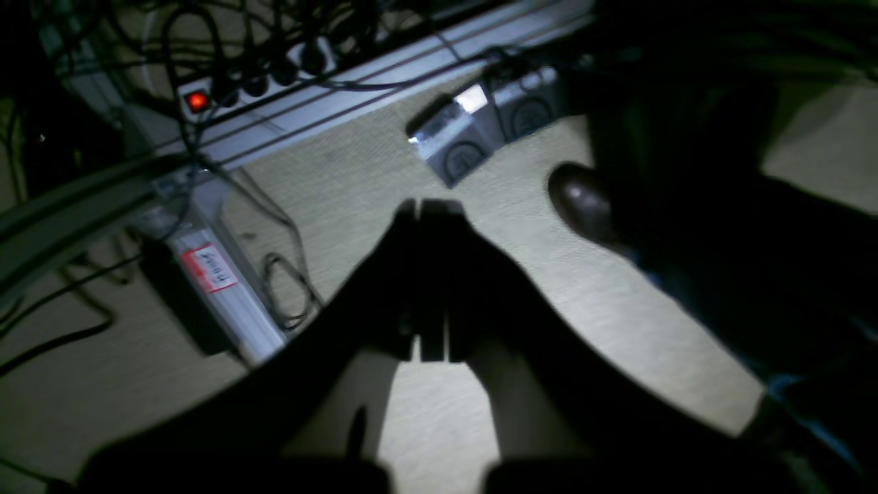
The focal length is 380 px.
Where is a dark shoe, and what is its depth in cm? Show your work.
Location: (579, 201)
Edges: (567, 224), (611, 205)
Size in pixels = sqrt((611 - 567)**2 + (224 - 205)**2) = 48 px
Physical size ~ 7.8 cm
Distance from the camera = focal length * physical size / size in pixels = 380 * 7.8 / 48 = 61.8 cm
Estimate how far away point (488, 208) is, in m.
0.672
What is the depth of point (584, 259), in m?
0.748
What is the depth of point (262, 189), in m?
0.614
